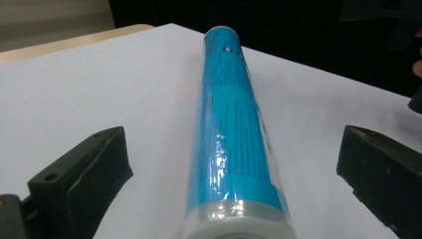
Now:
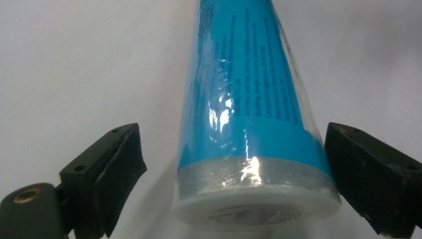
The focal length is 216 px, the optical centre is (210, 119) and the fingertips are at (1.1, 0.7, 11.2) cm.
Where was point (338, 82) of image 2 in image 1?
[305, 149]
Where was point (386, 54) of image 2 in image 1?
[340, 129]
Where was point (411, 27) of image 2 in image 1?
[358, 109]
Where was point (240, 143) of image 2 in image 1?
[231, 191]
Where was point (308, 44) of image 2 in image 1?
[282, 118]
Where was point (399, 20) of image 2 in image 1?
[349, 103]
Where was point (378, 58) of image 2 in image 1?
[334, 131]
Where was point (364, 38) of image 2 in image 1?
[324, 115]
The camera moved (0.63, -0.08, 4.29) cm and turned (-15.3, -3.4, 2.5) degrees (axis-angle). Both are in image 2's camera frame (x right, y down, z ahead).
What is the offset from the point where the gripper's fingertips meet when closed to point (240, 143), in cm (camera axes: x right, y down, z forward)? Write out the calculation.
In image 1: (231, 191)
Lens distortion: small, but there's too little parallax to triangulate reliably
Depth ≈ 6.5 cm
Right of the camera = (x - centre x) * depth / focal length = (240 - 210) * 6.5 / 216 = 0.9 cm
Down from the camera = (y - centre y) * depth / focal length = (143 - 119) * 6.5 / 216 = 0.7 cm
From the fingertips = (right, down, depth) - fingertips = (0.9, 0.7, 6.5) - (1.1, 0.7, 11.2) = (-0.2, 0.0, -4.7) cm
Between the fingers? maybe
